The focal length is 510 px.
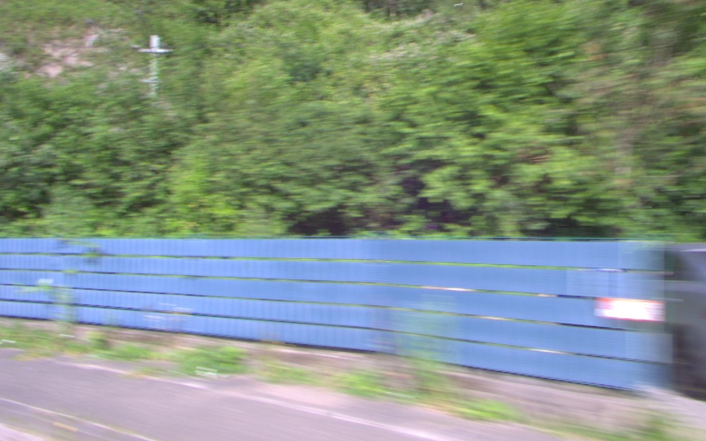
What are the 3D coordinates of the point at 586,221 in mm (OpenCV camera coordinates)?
(4960, 14, 10443)

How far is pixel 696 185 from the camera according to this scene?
32.0 feet

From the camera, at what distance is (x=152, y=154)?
13.4 metres

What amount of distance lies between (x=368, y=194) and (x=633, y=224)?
19.1 ft

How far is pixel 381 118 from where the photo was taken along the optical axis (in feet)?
40.6

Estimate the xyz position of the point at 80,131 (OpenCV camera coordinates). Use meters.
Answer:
(-6.96, -2.20, 14.04)

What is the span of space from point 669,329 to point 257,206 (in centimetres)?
935

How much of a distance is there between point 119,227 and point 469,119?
8323mm

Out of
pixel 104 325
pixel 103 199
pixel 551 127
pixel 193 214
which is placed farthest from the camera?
pixel 103 199

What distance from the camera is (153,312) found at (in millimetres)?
6629

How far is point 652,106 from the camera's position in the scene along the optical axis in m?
10.3

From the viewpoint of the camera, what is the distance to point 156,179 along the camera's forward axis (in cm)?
1357

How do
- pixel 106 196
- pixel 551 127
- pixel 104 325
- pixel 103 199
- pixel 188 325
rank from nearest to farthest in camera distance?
pixel 188 325 < pixel 104 325 < pixel 551 127 < pixel 103 199 < pixel 106 196

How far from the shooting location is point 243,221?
514 inches

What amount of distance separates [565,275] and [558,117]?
756 centimetres

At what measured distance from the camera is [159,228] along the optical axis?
1312 centimetres

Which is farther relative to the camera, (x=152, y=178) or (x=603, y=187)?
(x=152, y=178)

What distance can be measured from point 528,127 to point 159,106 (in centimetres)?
857

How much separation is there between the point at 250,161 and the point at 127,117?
3.23m

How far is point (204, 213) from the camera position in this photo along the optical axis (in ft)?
39.6

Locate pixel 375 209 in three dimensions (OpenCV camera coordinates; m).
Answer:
(0.56, -0.26, 12.50)

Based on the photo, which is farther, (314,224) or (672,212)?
(314,224)

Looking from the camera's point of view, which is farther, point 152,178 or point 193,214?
point 152,178
